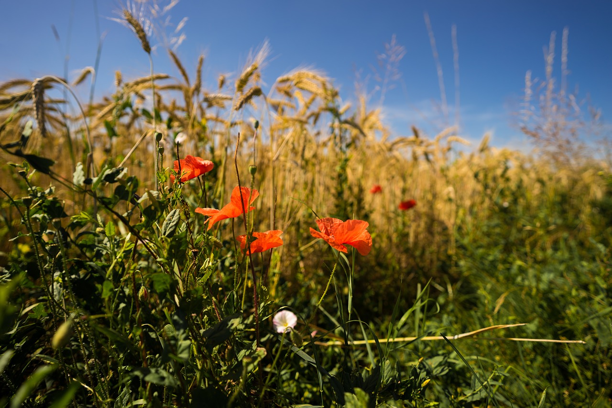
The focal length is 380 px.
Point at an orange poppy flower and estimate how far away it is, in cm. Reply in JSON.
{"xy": [231, 205], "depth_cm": 44.1}
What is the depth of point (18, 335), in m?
0.471
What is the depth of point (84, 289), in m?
0.511
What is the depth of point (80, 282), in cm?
51.4
